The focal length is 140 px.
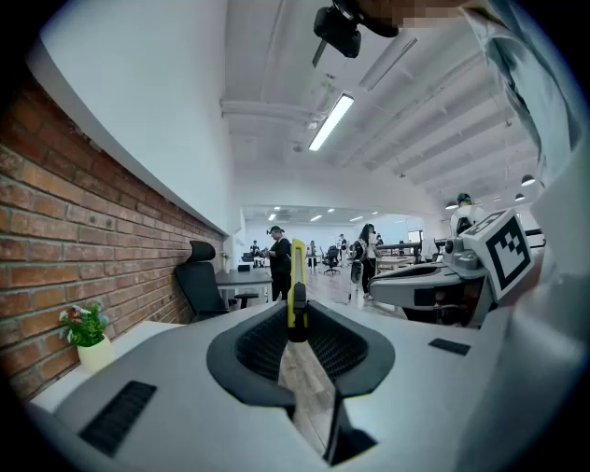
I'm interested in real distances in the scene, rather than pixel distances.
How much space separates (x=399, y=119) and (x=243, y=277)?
396.0 centimetres

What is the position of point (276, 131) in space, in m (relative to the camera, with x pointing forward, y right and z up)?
(2.306, -0.350, 1.972)

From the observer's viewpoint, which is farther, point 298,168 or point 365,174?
point 365,174

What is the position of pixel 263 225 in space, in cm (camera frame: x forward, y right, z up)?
(538.6, -121.1, 41.6)

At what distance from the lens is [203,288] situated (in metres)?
1.07

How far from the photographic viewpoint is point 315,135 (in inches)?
89.26

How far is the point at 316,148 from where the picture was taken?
2577 millimetres

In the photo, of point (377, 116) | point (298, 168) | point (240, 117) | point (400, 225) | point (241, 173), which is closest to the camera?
point (240, 117)

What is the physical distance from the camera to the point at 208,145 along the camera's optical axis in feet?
3.88

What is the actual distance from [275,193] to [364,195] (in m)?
2.74

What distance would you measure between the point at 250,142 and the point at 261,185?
3.349ft

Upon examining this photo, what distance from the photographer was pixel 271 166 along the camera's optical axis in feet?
10.98

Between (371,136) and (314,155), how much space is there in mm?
1464

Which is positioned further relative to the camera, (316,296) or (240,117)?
(316,296)

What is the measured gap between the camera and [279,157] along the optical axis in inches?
126.74

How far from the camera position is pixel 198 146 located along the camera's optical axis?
36.78 inches

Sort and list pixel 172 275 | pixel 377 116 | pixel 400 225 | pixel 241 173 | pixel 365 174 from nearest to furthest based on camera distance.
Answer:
1. pixel 172 275
2. pixel 377 116
3. pixel 241 173
4. pixel 365 174
5. pixel 400 225

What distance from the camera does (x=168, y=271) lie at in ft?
2.57

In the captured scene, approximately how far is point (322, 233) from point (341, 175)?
2348 mm

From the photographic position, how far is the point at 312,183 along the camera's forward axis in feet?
11.86

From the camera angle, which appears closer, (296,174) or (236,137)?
(236,137)

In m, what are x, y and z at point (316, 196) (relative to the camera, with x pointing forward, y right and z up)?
(3.620, 0.553, 1.049)

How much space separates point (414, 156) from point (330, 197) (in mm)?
3071
